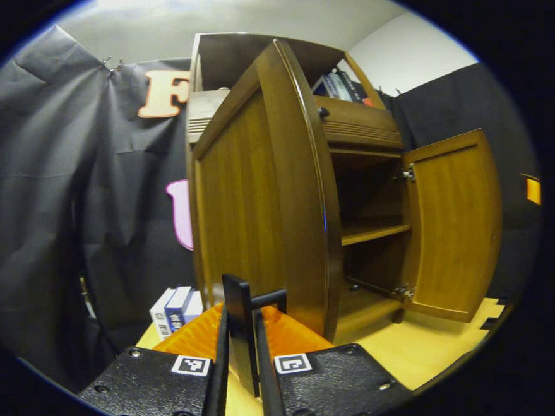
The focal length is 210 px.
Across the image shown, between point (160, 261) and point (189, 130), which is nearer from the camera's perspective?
point (189, 130)

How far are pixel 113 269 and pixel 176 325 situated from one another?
1.150 feet

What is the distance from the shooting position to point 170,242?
1.977 feet

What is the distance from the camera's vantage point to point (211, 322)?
0.323 ft

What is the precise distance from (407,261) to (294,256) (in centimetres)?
53.3

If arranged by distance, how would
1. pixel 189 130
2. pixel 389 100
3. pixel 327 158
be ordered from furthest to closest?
pixel 389 100, pixel 189 130, pixel 327 158

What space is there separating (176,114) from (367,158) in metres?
0.690

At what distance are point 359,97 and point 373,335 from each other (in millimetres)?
852

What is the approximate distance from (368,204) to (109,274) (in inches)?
34.71

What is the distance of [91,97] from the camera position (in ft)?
1.245

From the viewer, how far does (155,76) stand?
578 millimetres

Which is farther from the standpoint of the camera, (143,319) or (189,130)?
(143,319)

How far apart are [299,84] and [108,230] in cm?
63.9

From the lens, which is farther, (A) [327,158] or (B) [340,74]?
(B) [340,74]

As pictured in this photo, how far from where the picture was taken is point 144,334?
433mm

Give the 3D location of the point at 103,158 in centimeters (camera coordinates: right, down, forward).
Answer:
(-55.6, -19.2, 45.7)

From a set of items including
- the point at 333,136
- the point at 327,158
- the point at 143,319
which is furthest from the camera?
the point at 143,319

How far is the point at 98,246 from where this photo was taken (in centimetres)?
40.2

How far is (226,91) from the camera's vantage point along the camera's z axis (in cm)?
34.4

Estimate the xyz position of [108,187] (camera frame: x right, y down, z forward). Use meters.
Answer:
(-0.527, -0.080, 0.469)

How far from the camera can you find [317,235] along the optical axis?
0.383ft

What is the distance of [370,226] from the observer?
1.907ft

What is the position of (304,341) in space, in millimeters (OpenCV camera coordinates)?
(18, 76, 81)
